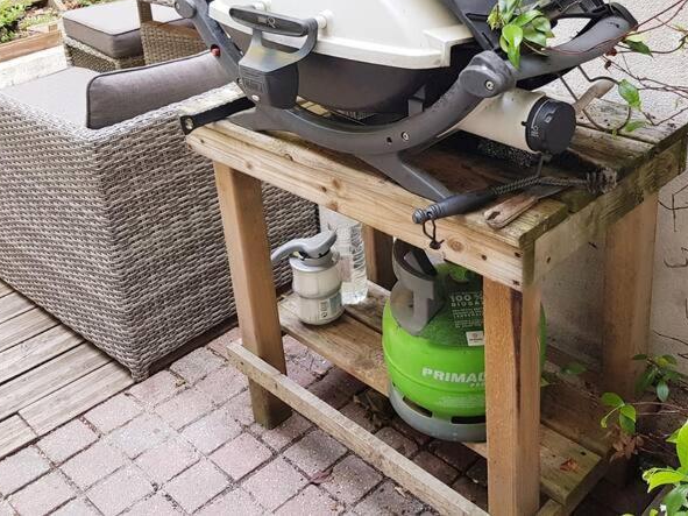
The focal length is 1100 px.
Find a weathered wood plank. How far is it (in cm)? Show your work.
Pixel: (253, 281)
Edge pixels: (234, 171), (274, 425)
Span in pixels = sqrt((274 - 234)^2 + (425 - 171)^2) = 257 px
Actual span: about 52.0 cm
Depth = focal length * actual span / span in pixels = 1100 * 52.0 / 257 = 222.6 cm
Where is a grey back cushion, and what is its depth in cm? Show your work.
Pixel: (150, 87)
Edge pixels: (89, 106), (222, 69)
Span in pixels = sqrt((222 - 89)^2 + (106 - 69)^2) = 138 px
Actual span: about 31.6 cm
Depth = focal length * actual span / span in pixels = 1100 * 31.6 / 138 = 251.9 cm
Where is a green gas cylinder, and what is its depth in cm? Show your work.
Pixel: (437, 346)
Edge pixels: (418, 248), (451, 439)
Span in pixels = sqrt((451 - 418)^2 + (439 - 248)^2) = 194 px
Actual span: about 36.3 cm
Depth = focal length * actual span / span in pixels = 1100 * 36.3 / 194 = 205.8 cm
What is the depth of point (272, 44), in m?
1.746
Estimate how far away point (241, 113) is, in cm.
204.7
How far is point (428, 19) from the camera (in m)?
1.638
